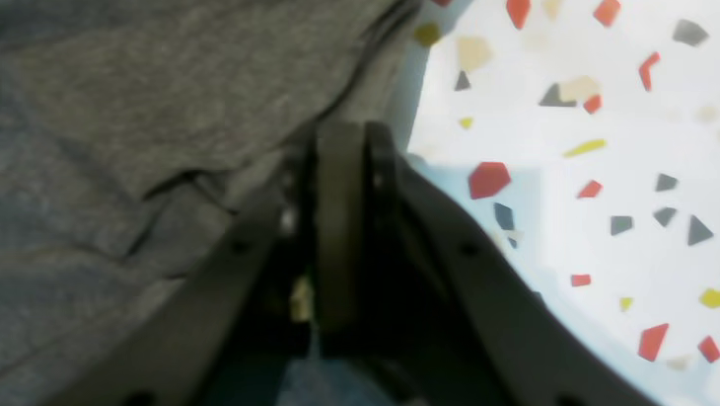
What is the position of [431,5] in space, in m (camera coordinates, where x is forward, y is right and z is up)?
(0.174, 0.023, 0.063)

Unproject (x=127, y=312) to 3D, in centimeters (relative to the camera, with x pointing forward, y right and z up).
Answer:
(16.9, -7.3, -3.5)

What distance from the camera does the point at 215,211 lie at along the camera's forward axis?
0.16 meters

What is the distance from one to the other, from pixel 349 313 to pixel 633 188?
0.12m

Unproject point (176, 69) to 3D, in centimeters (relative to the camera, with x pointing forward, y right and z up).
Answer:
(16.2, -5.5, 4.0)

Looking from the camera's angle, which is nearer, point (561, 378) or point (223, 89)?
point (561, 378)

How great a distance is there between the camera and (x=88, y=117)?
0.16 m

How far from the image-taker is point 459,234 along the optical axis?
88mm

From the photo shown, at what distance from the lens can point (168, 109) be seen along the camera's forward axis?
162 mm

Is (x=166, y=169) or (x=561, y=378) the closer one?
(x=561, y=378)

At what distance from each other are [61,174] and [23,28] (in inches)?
1.76

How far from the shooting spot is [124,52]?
163 millimetres

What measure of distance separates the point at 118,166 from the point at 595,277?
0.16 meters

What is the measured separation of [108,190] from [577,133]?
0.15 m

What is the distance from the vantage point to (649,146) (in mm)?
177

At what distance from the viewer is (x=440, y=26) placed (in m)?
0.17

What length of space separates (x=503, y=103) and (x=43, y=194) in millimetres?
149

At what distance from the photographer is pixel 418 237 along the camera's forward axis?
91 mm

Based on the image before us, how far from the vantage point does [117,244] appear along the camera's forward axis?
0.17 metres

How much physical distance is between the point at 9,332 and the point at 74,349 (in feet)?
0.07
